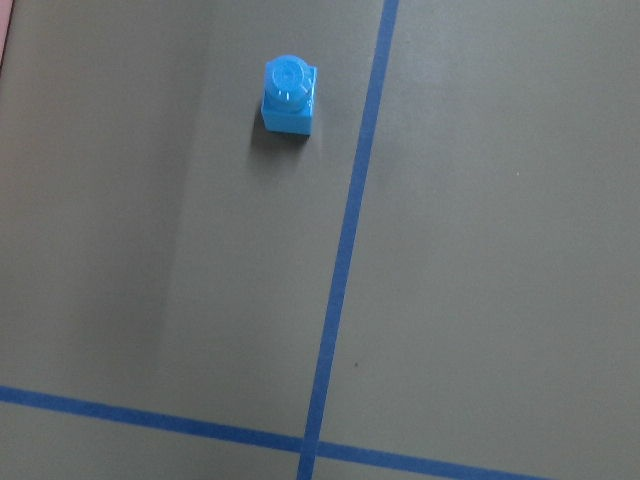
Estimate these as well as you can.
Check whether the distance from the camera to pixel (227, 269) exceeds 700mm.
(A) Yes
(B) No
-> (B)
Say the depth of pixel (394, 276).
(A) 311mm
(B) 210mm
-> (A)
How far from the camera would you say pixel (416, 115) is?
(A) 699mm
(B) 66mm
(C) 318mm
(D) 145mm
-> (C)
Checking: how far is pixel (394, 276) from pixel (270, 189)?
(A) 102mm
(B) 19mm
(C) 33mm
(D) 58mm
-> (A)
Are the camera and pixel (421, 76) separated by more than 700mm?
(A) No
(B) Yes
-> (A)
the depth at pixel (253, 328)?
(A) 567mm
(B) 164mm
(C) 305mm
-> (C)
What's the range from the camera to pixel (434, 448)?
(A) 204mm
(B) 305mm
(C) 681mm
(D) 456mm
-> (B)
